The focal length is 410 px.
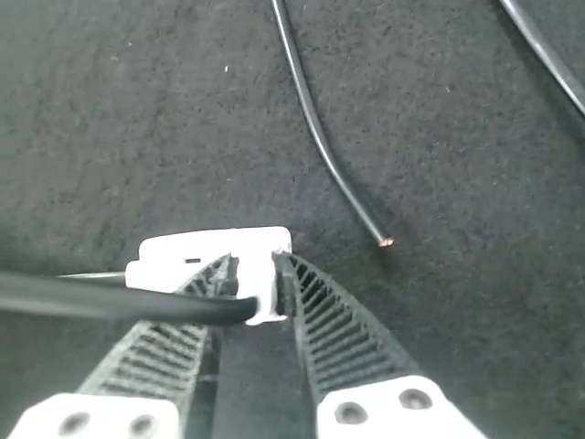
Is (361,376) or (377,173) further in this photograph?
(377,173)

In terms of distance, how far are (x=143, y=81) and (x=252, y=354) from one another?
10.6 cm

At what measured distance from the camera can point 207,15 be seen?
151mm

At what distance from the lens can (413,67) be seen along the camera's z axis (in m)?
0.142

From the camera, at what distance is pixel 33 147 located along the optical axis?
15.7 centimetres

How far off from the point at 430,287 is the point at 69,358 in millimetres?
131

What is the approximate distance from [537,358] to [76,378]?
159mm

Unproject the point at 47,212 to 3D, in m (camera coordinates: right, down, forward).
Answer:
(-0.089, 0.000, 0.155)

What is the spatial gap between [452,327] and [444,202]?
0.041m

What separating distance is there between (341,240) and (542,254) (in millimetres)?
65

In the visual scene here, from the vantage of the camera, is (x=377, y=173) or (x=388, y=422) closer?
(x=388, y=422)

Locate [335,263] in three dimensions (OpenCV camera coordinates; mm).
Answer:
(16, 17, 142)

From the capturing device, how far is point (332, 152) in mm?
143

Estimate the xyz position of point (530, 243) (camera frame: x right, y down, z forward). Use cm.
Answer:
(7.9, 1.0, 13.6)

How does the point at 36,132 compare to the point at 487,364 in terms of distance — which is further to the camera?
the point at 36,132

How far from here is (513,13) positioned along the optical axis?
0.137 meters

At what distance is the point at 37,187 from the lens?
156 millimetres

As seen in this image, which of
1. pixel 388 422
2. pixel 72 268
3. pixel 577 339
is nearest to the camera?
pixel 388 422

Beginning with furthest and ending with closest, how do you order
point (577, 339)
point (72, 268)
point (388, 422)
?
point (72, 268)
point (577, 339)
point (388, 422)

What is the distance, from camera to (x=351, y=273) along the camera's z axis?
0.142 meters

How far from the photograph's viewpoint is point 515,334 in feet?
0.443

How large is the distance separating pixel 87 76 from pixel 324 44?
0.289 ft

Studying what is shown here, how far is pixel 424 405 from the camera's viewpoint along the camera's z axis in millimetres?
78
